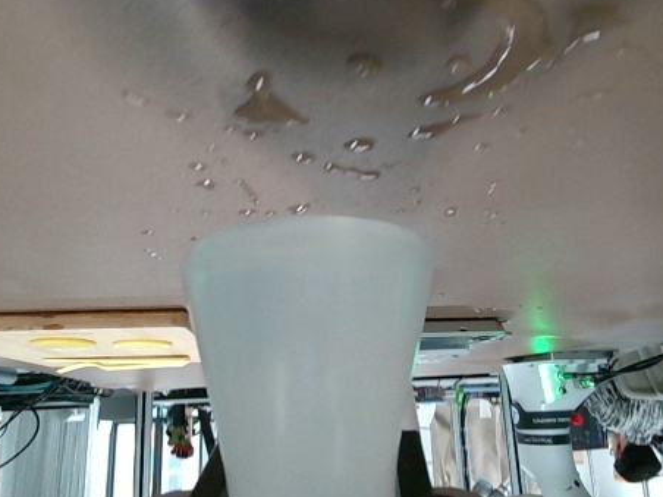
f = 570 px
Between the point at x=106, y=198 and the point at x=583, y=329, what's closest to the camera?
point at x=106, y=198
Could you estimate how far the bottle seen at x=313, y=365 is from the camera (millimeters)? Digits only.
128
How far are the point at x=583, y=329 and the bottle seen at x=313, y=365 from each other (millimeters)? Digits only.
784
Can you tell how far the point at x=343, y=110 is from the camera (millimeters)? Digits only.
189
